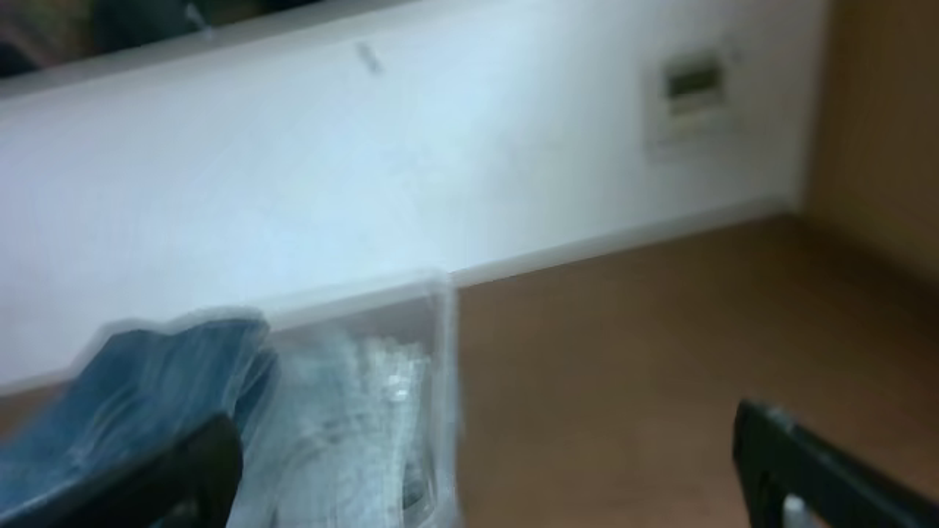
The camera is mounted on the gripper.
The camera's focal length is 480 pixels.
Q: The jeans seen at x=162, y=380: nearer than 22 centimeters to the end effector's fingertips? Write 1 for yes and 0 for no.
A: 0
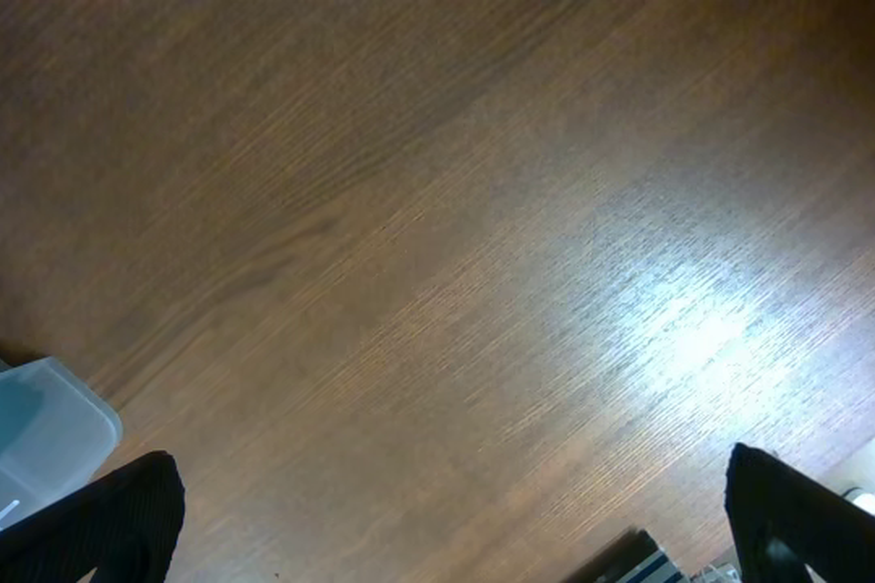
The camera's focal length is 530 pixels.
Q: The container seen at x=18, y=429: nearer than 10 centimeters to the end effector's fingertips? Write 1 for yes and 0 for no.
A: 0
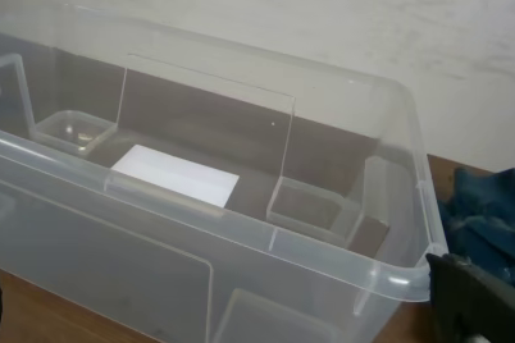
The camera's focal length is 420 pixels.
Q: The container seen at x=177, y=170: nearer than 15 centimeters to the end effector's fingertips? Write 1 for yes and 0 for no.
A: 0
